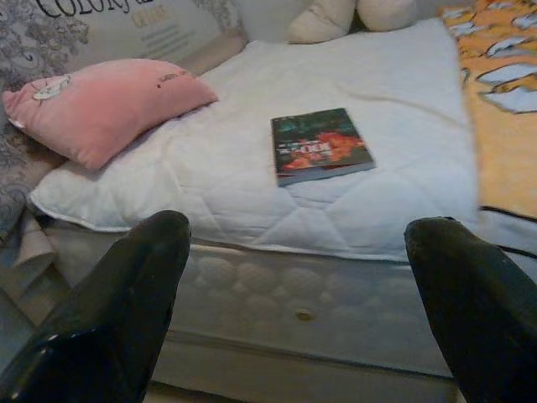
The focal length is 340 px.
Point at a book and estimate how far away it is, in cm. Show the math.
Location: (319, 145)
Opposite edges: (273, 153), (360, 137)
Apparent span = √((360 - 273)² + (153 - 137)²) = 88 px
Real span ≈ 14.2 cm
Depth = focal length × real span / apparent span = 340 × 14.2 / 88 = 54.9 cm
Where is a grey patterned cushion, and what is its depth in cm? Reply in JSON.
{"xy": [50, 34], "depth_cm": 75.4}
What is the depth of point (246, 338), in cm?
61.9
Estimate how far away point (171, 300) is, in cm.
8.7
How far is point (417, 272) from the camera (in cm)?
9.5
